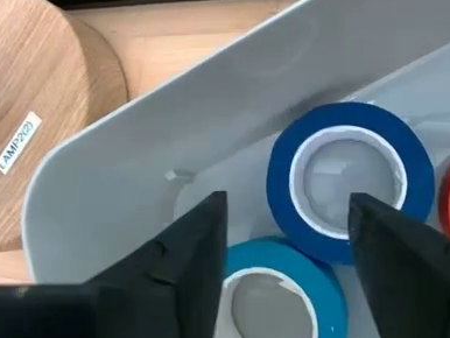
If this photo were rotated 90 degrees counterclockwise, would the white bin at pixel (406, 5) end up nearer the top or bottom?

Top

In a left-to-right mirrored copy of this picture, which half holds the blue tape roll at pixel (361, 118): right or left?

Left

